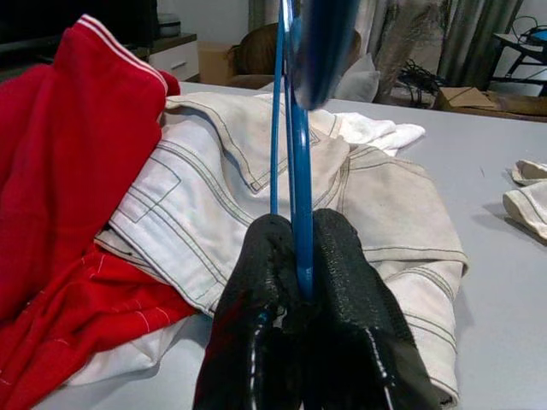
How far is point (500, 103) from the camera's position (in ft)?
4.353

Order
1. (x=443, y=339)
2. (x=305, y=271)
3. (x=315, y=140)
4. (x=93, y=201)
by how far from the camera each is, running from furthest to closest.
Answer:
(x=315, y=140), (x=93, y=201), (x=443, y=339), (x=305, y=271)

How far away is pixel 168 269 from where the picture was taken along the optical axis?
24.8 cm

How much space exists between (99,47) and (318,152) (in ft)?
0.721

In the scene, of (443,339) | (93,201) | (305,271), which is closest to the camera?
(305,271)

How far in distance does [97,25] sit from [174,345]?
10.12 inches

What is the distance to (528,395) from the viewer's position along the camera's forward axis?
21.9 centimetres

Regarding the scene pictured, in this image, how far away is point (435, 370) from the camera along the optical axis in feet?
0.612

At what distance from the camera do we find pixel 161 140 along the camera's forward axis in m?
0.305

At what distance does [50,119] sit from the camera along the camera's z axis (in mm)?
246

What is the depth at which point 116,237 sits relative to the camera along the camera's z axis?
0.266 m

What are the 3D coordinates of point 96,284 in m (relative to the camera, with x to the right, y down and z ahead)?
(-0.118, 0.056, 0.231)

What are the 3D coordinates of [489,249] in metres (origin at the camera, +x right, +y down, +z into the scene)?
(0.212, 0.050, 0.340)

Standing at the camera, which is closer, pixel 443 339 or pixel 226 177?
pixel 443 339

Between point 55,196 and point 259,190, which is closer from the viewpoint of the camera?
point 55,196

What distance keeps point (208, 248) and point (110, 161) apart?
10.1 cm

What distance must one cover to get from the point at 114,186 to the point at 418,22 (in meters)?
1.283

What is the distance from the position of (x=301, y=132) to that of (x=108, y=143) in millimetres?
232

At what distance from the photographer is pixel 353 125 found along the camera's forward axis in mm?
568

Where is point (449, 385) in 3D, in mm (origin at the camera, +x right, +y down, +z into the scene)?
(91, 97, 180)

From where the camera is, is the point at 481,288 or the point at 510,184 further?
the point at 510,184

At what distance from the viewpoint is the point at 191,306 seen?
255 mm
